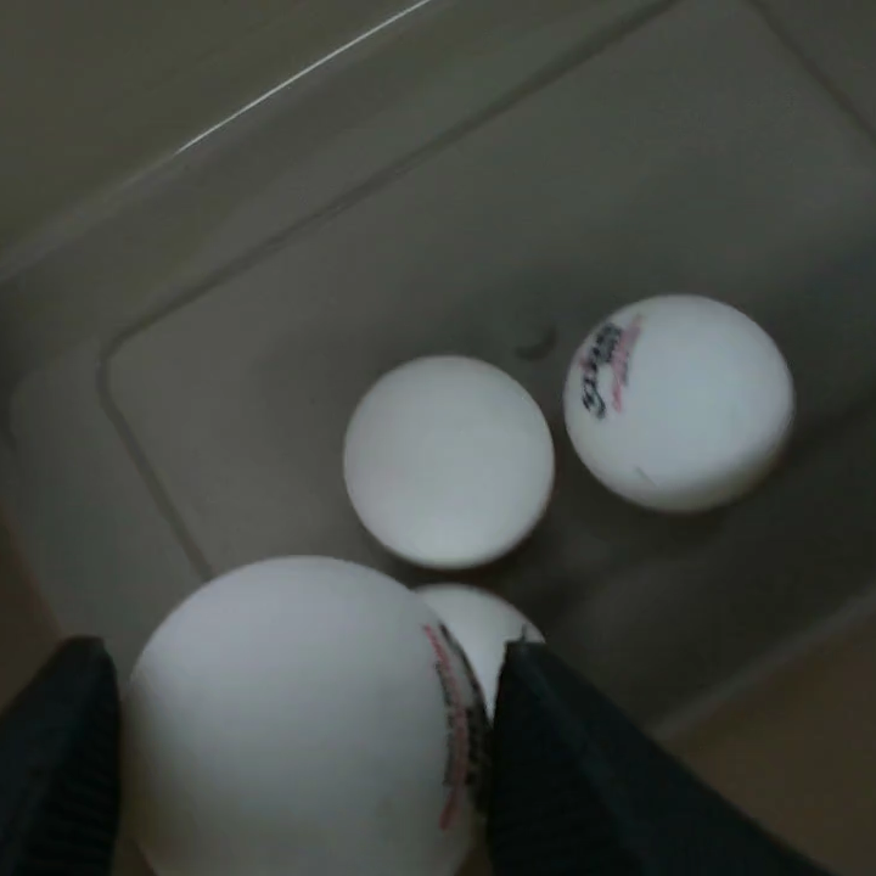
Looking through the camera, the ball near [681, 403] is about nineteen centimetres away.
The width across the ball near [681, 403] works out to four centimetres.
